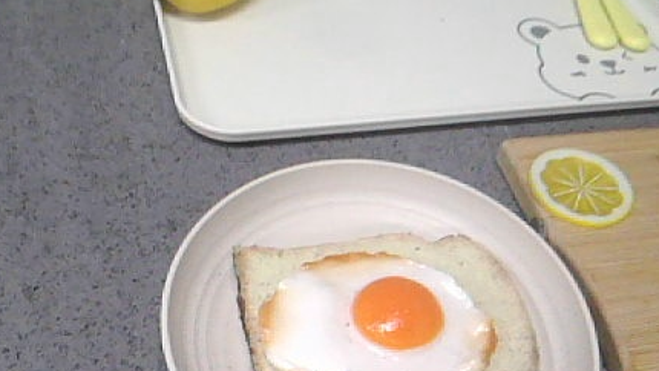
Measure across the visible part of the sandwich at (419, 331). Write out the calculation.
Real size ≈ 13.3 cm
Endpoints: (249, 346), (530, 322)
Apparent size = √((530 − 249)² + (346 − 322)²) = 282 px
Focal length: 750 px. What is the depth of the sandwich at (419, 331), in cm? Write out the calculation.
Distance = focal length × real size / apparent size = 750 × 13.3 / 282 = 35.4 cm
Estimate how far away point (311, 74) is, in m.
0.481
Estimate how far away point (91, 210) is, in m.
0.391
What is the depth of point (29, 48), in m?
0.467
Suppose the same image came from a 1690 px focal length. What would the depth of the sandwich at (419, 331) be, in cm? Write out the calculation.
Distance = focal length × real size / apparent size = 1690 × 13.3 / 282 = 79.7 cm
